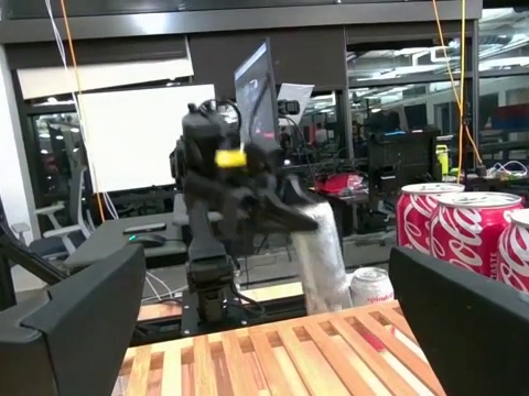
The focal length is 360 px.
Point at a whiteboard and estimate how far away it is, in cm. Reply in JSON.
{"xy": [131, 117], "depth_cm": 347.5}
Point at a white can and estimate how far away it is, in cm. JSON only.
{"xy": [371, 286], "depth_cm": 48.6}
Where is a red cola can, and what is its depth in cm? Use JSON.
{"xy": [472, 213], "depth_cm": 25.1}
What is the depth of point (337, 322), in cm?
35.4
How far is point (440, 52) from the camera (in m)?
3.746
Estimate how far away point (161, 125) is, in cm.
349.1
